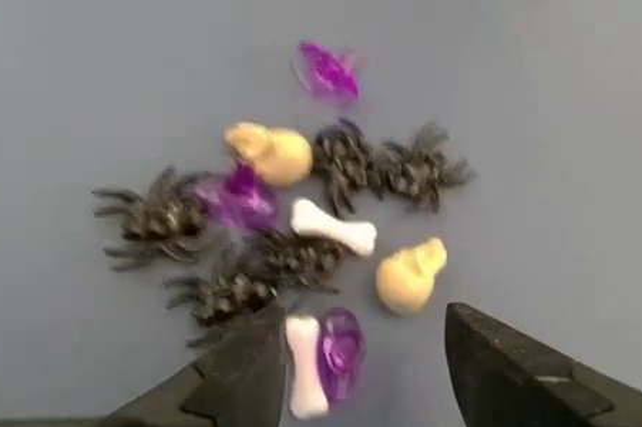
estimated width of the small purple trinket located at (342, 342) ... 1.2 cm
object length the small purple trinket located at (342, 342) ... 2.4 cm
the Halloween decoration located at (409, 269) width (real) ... 2.1 cm
